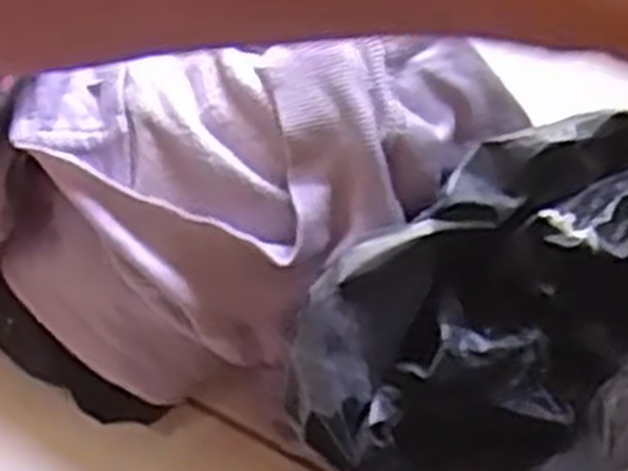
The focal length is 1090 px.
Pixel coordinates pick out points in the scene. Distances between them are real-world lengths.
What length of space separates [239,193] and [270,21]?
10.31 inches

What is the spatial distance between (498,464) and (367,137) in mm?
184

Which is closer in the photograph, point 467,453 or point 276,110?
point 276,110

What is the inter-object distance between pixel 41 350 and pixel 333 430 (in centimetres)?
19.6

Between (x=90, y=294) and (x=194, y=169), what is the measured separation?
0.350 ft

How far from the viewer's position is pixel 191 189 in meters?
0.525

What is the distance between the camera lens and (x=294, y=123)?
506 mm

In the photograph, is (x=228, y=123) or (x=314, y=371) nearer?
(x=314, y=371)

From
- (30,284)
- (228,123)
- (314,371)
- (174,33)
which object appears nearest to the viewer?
(174,33)

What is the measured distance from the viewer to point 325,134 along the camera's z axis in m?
0.510

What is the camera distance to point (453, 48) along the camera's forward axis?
51.8cm

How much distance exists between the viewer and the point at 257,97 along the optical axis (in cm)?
51.7

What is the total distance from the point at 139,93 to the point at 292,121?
9.0cm

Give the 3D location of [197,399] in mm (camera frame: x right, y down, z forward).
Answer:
(-64, 91, 599)

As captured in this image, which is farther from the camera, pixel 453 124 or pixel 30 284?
pixel 30 284

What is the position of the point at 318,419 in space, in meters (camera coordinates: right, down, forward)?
(0.002, 0.081, 0.482)

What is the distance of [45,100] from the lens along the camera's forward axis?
55.6 cm

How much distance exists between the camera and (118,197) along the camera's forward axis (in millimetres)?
532

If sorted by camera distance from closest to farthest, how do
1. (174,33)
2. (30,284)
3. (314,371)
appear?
(174,33)
(314,371)
(30,284)

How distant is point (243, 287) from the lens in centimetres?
53.5

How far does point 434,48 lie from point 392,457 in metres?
0.198

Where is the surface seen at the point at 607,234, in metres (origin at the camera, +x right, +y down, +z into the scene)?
(0.141, -0.001, 0.528)

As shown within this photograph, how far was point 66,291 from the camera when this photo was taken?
586 mm
